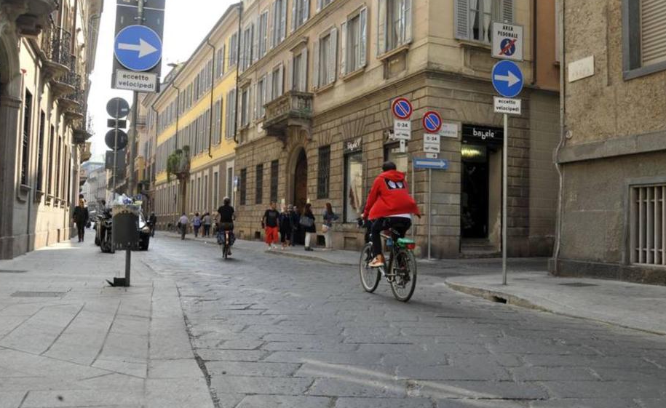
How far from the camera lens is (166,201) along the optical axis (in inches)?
2300

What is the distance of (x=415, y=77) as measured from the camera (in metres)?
17.4

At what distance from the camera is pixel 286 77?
27952mm

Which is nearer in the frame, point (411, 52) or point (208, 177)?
point (411, 52)

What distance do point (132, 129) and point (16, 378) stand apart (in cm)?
609

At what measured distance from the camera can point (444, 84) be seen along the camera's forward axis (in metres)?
17.1

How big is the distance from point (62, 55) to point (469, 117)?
38.8 feet

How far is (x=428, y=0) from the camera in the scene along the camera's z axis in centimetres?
1711

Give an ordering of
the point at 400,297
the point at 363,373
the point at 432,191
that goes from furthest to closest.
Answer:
the point at 432,191
the point at 400,297
the point at 363,373

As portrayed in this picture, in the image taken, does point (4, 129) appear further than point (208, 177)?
No

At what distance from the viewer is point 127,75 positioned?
8668mm

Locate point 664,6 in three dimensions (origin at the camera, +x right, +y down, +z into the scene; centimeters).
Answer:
(515, -308, 976)

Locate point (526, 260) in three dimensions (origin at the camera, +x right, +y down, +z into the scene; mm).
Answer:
(5233, 1533, 17041)

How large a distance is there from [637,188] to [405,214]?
4.32 meters

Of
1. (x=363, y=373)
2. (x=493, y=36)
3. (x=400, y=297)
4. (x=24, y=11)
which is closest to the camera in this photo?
(x=363, y=373)

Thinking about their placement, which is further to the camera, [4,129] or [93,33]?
[93,33]

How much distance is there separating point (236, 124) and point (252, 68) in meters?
3.87

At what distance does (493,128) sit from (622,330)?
1245cm

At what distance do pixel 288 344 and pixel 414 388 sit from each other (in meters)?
1.50

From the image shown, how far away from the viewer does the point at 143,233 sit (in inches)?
771

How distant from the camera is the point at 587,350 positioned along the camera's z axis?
5.12 meters

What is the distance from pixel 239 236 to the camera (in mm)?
33920

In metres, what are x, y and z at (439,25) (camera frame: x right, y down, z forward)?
(2.94, -4.92, 17.20)
